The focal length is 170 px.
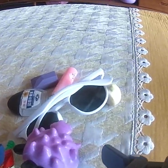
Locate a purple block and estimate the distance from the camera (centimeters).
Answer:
(45,81), 22.1 centimeters

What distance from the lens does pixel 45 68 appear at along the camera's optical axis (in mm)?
263

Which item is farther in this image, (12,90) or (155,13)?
(155,13)

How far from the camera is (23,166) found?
12.4cm

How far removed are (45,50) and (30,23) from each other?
15.0cm

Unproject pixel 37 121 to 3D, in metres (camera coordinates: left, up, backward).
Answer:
(0.049, -0.039, -0.170)

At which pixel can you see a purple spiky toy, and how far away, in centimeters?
[52,154], 12.1 centimeters

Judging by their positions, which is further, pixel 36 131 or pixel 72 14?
pixel 72 14

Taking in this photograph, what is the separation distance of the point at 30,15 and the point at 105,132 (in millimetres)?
401

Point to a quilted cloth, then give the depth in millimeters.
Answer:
[35,43], 321 millimeters

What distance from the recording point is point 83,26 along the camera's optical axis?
35.6cm

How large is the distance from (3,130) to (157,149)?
0.184 meters

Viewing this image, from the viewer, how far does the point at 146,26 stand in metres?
0.360

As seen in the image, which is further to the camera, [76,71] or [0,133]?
[76,71]

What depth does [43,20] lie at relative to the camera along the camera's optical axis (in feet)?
1.318

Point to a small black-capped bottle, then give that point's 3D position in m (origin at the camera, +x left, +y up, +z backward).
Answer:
(28,102), at (0.067, -0.021, -0.195)

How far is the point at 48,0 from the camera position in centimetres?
156.4

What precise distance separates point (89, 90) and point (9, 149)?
10.5cm

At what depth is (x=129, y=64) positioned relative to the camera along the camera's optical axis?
10.25 inches

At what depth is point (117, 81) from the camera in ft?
0.777

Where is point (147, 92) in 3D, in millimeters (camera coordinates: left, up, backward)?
(-87, -10, -218)

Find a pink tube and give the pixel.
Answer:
(68, 79)
